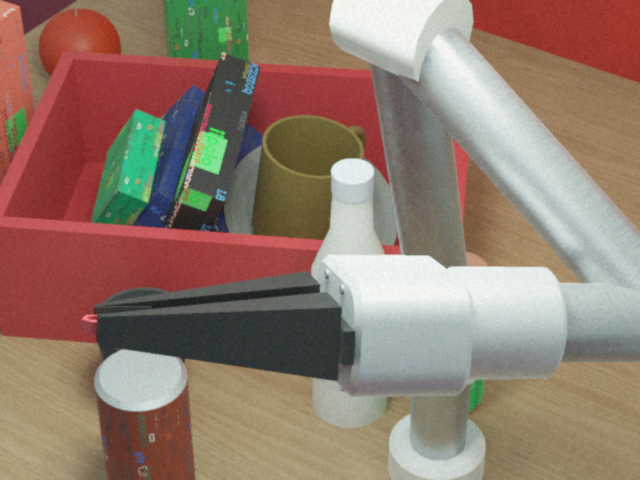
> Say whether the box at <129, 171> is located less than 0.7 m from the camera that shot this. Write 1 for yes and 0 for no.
0
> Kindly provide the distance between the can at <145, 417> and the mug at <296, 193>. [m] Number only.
0.26
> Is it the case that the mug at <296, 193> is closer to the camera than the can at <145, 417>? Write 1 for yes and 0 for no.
0
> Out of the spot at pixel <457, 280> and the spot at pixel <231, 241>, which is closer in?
spot at pixel <457, 280>
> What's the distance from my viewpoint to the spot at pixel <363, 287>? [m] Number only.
0.76
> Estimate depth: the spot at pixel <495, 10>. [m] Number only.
1.66
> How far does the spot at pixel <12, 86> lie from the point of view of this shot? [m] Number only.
1.43
